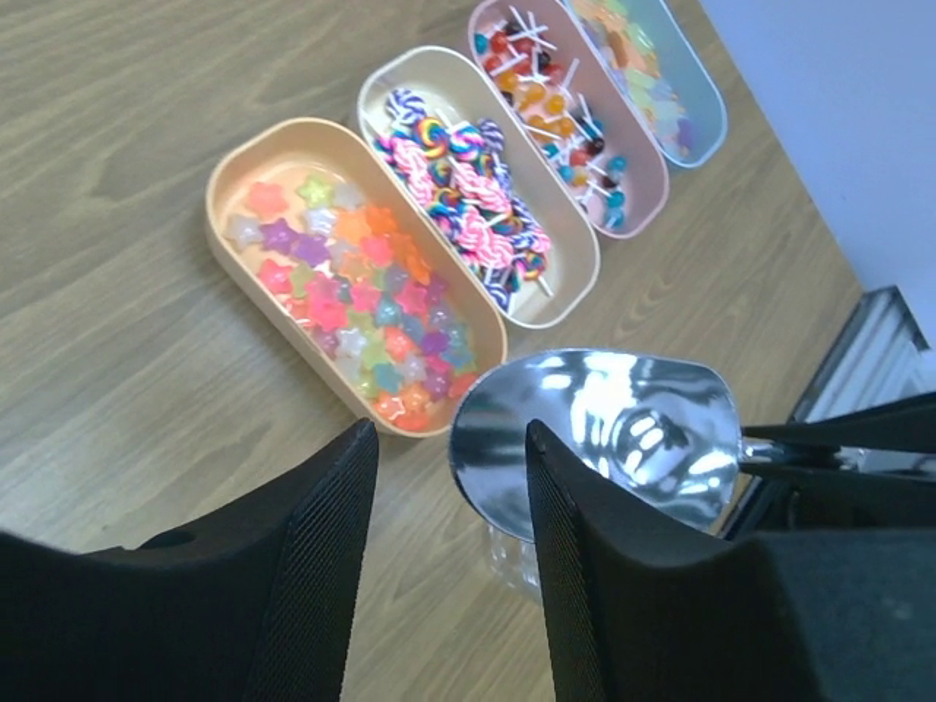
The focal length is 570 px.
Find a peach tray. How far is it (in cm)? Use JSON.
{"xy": [220, 198], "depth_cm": 31.3}
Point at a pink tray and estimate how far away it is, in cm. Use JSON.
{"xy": [635, 173], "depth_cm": 45.8}
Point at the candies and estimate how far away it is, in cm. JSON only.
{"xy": [351, 278], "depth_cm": 34.7}
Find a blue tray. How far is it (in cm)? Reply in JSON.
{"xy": [714, 139], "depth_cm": 48.2}
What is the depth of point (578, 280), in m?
0.408
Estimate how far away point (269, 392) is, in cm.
32.9
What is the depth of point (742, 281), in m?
0.538
